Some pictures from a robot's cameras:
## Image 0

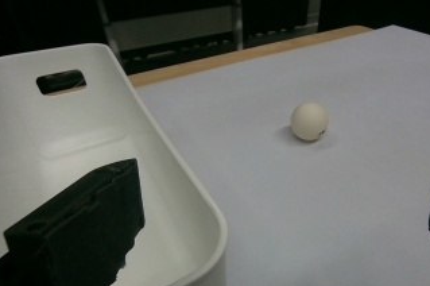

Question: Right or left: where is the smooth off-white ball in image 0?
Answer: Right

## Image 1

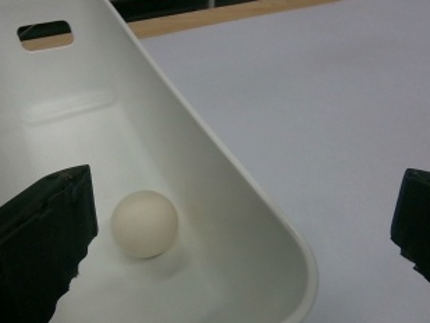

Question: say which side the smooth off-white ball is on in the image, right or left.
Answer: Left

